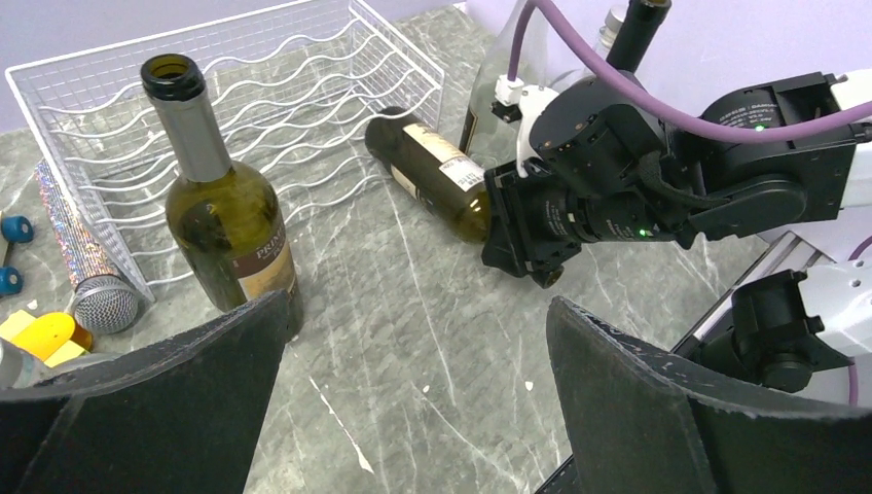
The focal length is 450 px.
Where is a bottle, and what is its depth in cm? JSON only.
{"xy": [437, 174], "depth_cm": 47.4}
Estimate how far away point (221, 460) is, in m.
0.101
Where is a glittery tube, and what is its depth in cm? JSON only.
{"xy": [85, 257], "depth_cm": 42.5}
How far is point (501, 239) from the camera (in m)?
0.426
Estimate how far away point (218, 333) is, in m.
0.101
